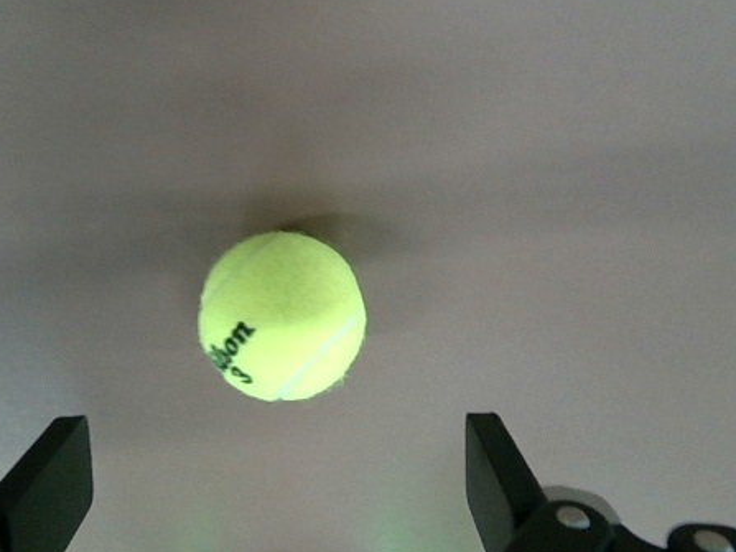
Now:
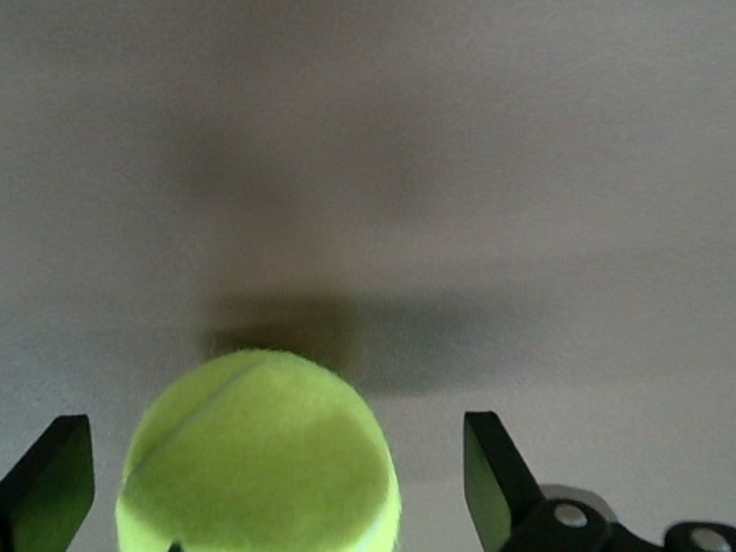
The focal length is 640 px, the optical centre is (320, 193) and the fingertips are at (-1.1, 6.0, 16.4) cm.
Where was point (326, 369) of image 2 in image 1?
[324, 241]
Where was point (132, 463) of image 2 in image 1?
[212, 286]
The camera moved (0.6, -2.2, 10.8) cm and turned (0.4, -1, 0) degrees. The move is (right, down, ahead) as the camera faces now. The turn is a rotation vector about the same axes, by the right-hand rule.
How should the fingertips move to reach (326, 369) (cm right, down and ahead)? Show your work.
In image 1: (324, 241)
Lens distortion: small
Corrected for the turn = (324, 241) rotated by (-0.4, 1, 0) degrees = (335, 246)
Parallax in y = 246 - 369 = -123 px
Pixels from centre = 246 - 193 = 53 px
Depth = (focal length * move down - pixels from centre * move ahead) / parallax = (640 * (-2.2) - 53 * 10.8) / (-123) = (-1408 - 572.4) / (-123) = -1980.4 / (-123) = 16.1 cm
Right of the camera = (x - centre x) * depth / focal length = (326 - 320) * 16.1 / 640 = 0.2 cm
Down from the camera = (y - centre y) * depth / focal length = (369 - 193) * 16.1 / 640 = 4.4 cm
Offset = (right, down, depth) - fingertips = (0.2, 4.4, 16.1) - (-1.1, 6.0, 16.4) = (1.3, -1.6, -0.3) cm
Would the fingertips close on that exact spot? maybe
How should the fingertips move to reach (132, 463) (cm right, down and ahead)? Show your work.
In image 1: (212, 286)
Lens distortion: small
Corrected for the turn = (212, 286) rotated by (-0.4, 1, 0) degrees = (223, 290)
Parallax in y = 290 - 463 = -173 px
Pixels from centre = 290 - 193 = 97 px
Depth = (focal length * move down - pixels from centre * move ahead) / parallax = (640 * (-2.2) - 97 * 10.8) / (-173) = (-1408 - 1047.6) / (-173) = -2455.6 / (-173) = 14.2 cm
Right of the camera = (x - centre x) * depth / focal length = (132 - 320) * 14.2 / 640 = -4.2 cm
Down from the camera = (y - centre y) * depth / focal length = (463 - 193) * 14.2 / 640 = 6.0 cm
Offset = (right, down, depth) - fingertips = (-4.2, 6.0, 14.2) - (-1.1, 6.0, 16.4) = (-3.1, 0.0, -2.2) cm
Would the fingertips close on that exact spot? maybe
